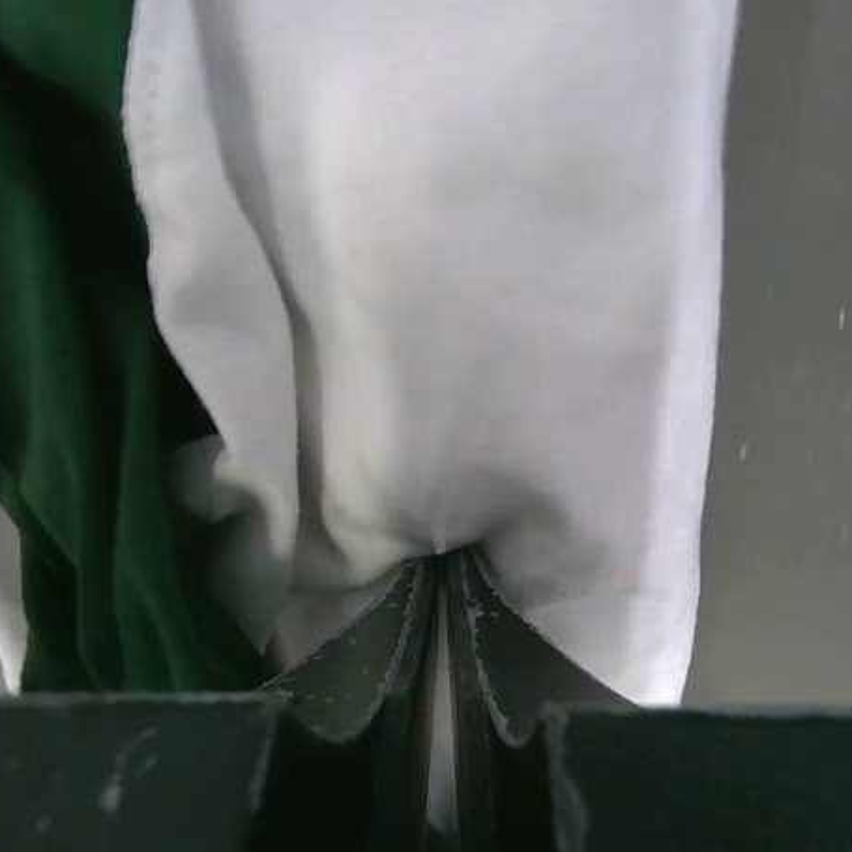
The distance from the gripper fingertips to the dark green garment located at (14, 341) is what (cm)? -> 8.7
whats the distance to the white fabric located at (433, 216) from the gripper fingers
(in cm) -> 6.8
